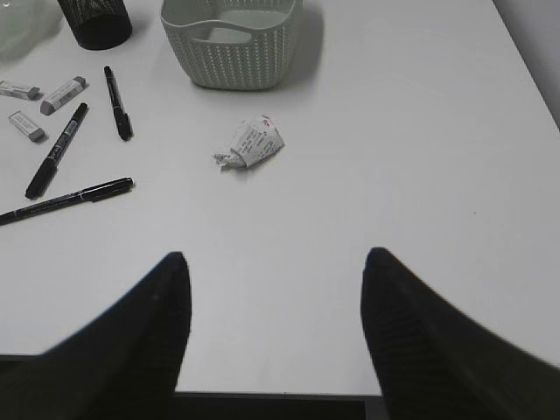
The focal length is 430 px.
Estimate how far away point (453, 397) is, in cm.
6.7
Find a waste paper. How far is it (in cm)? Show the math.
Pixel: (248, 143)
Opposite edges: (217, 162), (277, 127)
Apparent size = sqrt((277 - 217)^2 + (162 - 127)^2) = 69 px
Real size ≈ 7.3 cm
Distance from the camera = focal length * real size / apparent size = 430 * 7.3 / 69 = 45.5 cm
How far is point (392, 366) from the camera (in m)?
0.098
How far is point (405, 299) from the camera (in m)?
0.091
